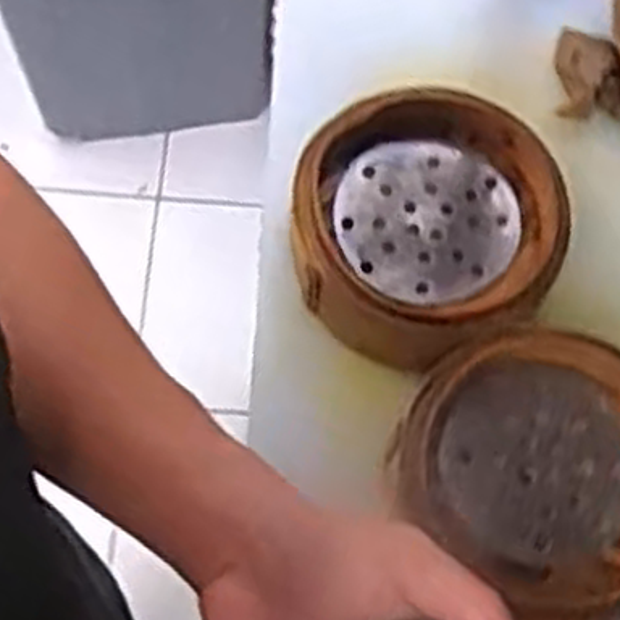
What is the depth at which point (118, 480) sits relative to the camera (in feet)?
1.603

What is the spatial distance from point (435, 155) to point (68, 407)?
10.68 inches

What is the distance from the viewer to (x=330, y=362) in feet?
2.408

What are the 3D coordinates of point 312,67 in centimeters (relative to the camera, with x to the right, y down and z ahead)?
(0.2, -15.9, 75.8)

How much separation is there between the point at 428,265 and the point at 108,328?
201mm

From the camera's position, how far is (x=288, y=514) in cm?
47.1

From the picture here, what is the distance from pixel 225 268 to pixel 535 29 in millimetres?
966

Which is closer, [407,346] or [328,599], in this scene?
[328,599]

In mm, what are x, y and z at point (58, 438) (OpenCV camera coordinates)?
(-104, 53, 493)

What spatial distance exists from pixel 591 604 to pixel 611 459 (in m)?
0.078

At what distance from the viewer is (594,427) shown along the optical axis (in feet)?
1.970

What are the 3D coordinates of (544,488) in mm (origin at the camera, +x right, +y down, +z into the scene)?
(117, 89, 586)

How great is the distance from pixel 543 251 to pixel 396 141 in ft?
0.346

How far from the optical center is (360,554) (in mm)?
456

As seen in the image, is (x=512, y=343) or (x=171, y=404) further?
(x=512, y=343)

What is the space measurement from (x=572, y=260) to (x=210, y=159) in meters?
1.045

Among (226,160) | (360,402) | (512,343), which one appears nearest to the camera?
(512,343)

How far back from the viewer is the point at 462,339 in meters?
0.591

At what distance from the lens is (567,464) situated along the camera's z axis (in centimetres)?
60.0

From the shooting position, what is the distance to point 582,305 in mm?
644

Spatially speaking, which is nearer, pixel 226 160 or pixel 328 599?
pixel 328 599

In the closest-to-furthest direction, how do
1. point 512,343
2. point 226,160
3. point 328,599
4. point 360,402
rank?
point 328,599
point 512,343
point 360,402
point 226,160

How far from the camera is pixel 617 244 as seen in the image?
683 mm
